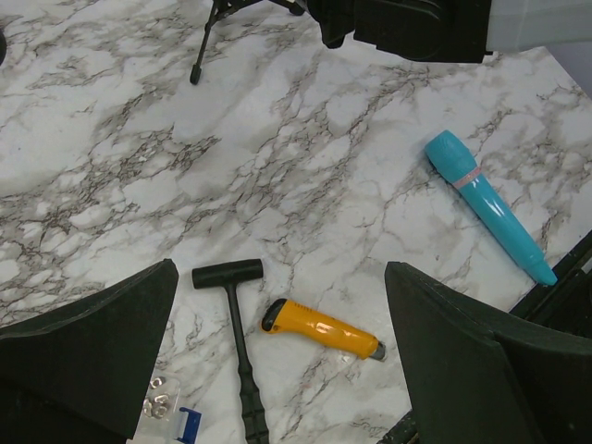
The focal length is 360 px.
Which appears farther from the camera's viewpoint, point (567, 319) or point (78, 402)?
point (567, 319)

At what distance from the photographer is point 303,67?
48.9 centimetres

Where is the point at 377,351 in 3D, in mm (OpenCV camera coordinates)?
(86, 137, 393)

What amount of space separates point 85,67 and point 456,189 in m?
0.488

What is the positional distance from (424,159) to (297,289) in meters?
0.248

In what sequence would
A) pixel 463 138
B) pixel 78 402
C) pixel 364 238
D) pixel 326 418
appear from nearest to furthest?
1. pixel 78 402
2. pixel 326 418
3. pixel 364 238
4. pixel 463 138

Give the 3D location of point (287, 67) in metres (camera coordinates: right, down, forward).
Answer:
(-0.015, -0.212, 0.483)

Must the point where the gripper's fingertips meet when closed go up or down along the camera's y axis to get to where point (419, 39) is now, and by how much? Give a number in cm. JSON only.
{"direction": "up", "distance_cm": 12.5}

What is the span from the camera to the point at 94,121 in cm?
41.1

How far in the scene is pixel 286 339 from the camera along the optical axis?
0.386 metres

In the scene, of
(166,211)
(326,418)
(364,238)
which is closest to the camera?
(326,418)

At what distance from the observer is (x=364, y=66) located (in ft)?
1.673

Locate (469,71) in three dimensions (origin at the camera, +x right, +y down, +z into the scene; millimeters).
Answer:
(261, -237, 549)

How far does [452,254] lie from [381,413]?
0.208 m

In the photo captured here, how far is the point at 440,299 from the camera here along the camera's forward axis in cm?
10.0

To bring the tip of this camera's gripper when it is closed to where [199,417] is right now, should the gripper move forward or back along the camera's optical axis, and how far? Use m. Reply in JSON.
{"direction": "forward", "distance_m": 0.169}

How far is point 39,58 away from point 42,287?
0.268 metres

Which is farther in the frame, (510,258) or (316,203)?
(510,258)

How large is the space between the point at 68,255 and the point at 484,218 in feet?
1.582

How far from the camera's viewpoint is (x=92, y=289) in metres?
0.362

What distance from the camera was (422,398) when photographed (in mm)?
108

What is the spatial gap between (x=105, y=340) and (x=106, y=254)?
314mm

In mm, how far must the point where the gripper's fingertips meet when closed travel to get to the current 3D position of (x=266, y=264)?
258

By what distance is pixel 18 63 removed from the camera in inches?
16.19

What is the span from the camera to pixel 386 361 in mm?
401

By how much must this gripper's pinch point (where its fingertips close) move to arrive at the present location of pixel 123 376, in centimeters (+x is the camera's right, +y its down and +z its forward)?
(-4.5, 2.5, -4.4)

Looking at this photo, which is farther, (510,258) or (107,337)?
(510,258)
